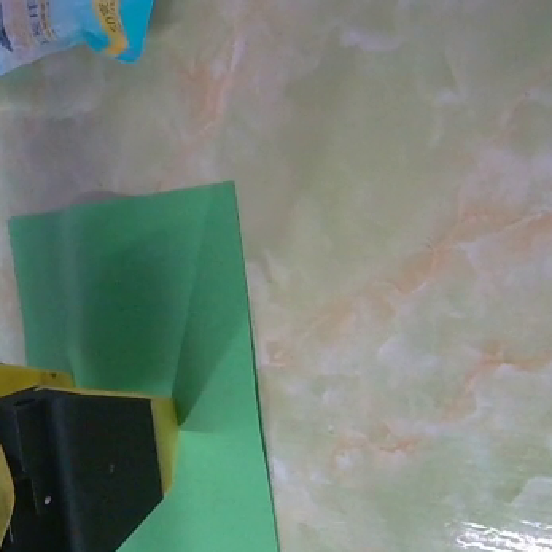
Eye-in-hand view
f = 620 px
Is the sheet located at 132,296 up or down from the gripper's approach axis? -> Shift down.
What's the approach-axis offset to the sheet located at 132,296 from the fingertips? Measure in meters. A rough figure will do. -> Something like 0.16m.
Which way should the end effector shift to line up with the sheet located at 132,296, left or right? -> Pretty sure it's left.
